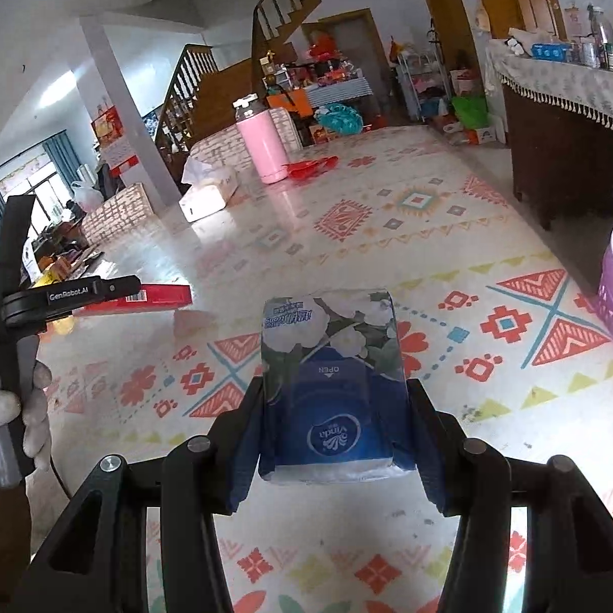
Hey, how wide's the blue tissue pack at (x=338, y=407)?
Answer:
about 0.049 m
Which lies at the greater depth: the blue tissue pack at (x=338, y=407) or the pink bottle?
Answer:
the pink bottle
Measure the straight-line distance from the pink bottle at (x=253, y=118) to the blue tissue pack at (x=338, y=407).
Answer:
about 0.561 m
